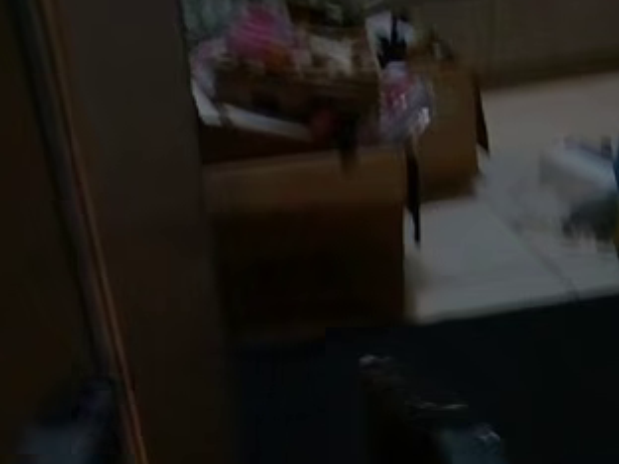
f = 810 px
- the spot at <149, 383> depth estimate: 0.35 m.
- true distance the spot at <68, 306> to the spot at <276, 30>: 1.13 m.
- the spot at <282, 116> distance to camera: 1.36 m.
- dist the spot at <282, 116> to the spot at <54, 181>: 1.08 m.
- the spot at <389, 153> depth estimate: 1.31 m.
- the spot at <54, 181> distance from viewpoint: 0.29 m.
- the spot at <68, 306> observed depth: 0.32 m.
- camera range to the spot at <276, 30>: 1.39 m.
